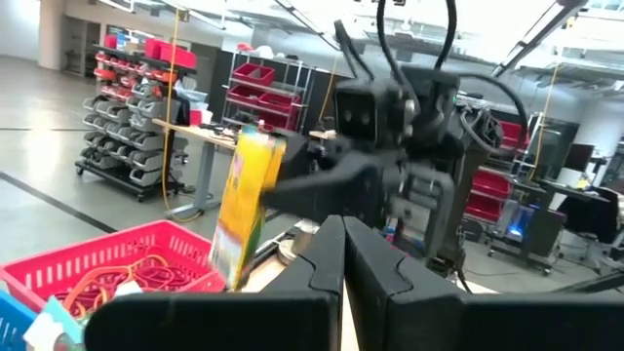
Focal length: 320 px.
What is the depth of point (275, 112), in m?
4.96
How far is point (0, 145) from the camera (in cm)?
321.5
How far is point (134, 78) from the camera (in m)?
2.80
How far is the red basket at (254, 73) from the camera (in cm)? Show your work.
Real size ~ 65.1 cm
Edge pixels: (235, 69), (273, 78)
Apparent size = sqrt((273 - 235)**2 + (78 - 69)**2) = 39 px
Distance = focal length * real size / apparent size = 320 * 65.1 / 39 = 534.2 cm
